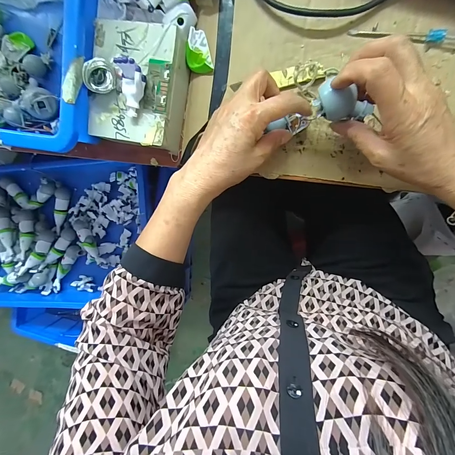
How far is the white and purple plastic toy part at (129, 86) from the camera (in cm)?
26.7
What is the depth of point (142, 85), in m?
0.269
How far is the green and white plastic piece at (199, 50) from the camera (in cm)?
29.7
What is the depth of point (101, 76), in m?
0.267
